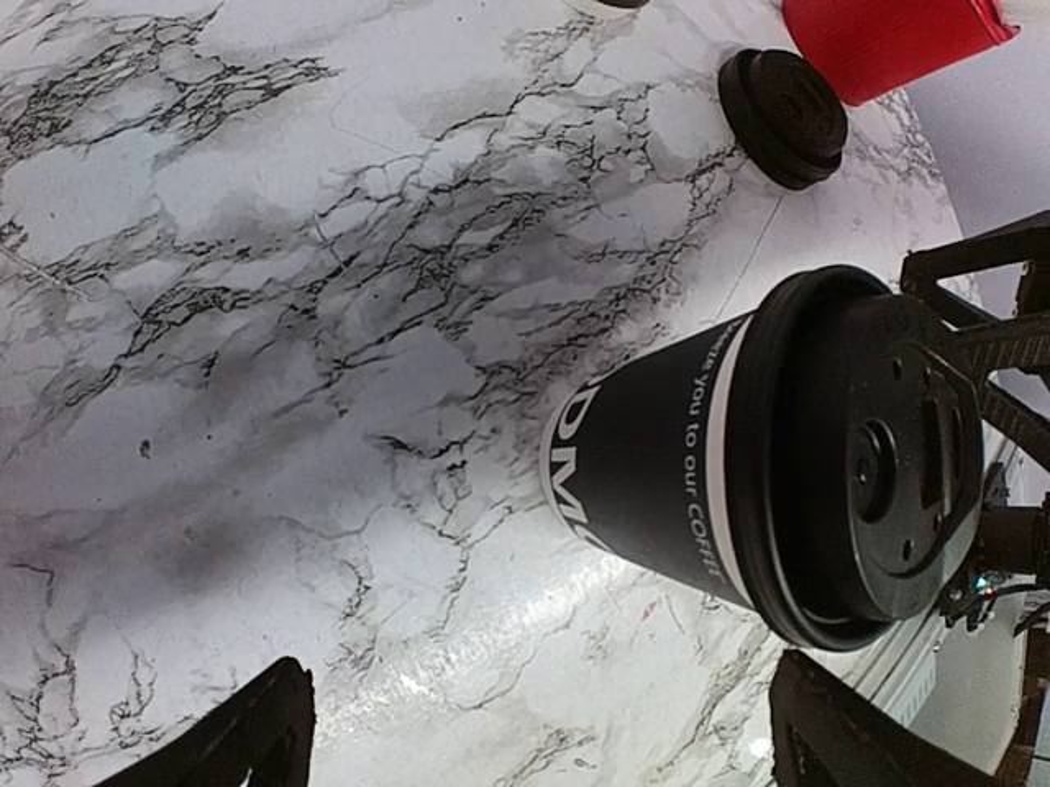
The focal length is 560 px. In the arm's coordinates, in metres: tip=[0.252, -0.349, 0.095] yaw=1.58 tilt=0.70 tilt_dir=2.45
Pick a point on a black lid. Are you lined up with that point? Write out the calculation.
Black lid: pixel (785, 115)
Going straight down, the gripper lands at: (413, 592)
Offset right in the image ≈ 0.182 m
Offset up in the image ≈ 0.216 m
Image right, in the arm's axes = (cos(yaw), sin(yaw)) = (cos(1.58), sin(1.58)) = (-0.009, 1.000)
Image up, in the arm's axes = (-sin(yaw), cos(yaw)) = (-1.000, -0.009)
Move = offset right × image right + offset up × image up = 0.182 × (-0.009, 1.000) + 0.216 × (-1.000, -0.009) = (-0.218, 0.180) m
Target = tip + move = (0.252, -0.349) + (-0.218, 0.180) = (0.034, -0.169) m
Length of the move = √((-0.218)² + 0.180²) = 0.283 m
Lined up (within 0.02 m)? 0.283 ≥ 0.02, so no
